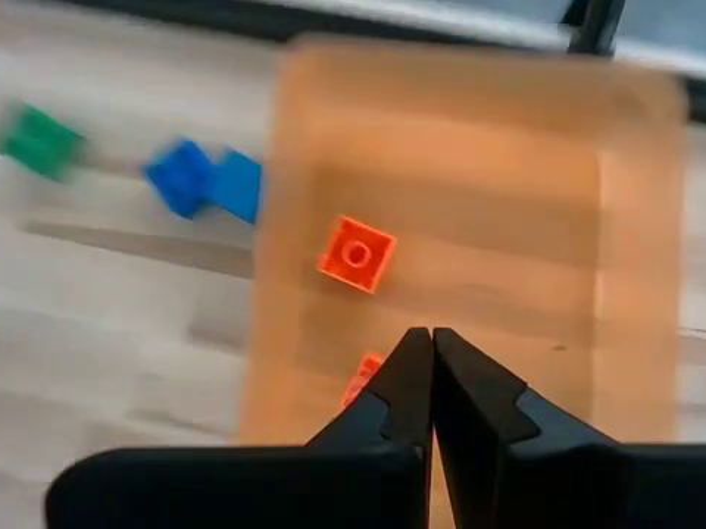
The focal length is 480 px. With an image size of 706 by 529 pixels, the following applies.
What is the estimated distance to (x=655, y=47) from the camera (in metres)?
0.27

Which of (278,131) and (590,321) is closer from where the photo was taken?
(590,321)

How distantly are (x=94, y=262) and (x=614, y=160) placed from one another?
0.31 m

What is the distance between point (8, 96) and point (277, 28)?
6.71 inches

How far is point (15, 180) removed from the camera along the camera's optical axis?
0.983 feet

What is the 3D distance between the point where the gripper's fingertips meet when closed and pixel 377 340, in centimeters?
16.4

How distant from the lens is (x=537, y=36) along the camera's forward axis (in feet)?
0.88

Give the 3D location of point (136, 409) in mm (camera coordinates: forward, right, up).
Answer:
(278, -122, -82)

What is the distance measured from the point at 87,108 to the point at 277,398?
0.684 ft

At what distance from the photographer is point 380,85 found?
9.91 inches

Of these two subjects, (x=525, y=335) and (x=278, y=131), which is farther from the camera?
(x=278, y=131)

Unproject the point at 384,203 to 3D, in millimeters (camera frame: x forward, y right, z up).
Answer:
(278, 19, 35)

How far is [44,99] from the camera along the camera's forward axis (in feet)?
1.00

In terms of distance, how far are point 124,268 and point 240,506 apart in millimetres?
280

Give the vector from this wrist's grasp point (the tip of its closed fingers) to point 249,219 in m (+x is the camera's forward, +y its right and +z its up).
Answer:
(0.146, -0.073, 0.042)

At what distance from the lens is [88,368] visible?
28.3 centimetres

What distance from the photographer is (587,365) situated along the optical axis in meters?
0.26

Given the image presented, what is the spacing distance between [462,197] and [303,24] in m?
0.14

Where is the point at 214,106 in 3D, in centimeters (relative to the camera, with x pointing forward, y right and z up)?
(29.3, -8.2, 9.4)

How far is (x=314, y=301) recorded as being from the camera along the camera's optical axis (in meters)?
0.28

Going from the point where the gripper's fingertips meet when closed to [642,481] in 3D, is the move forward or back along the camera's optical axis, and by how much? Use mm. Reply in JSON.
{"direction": "back", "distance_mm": 74}

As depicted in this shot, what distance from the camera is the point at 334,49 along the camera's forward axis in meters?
0.22

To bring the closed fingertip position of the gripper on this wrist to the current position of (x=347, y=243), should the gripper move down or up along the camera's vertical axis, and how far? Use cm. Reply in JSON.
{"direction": "up", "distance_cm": 3.0}

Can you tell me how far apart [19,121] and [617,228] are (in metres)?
0.34
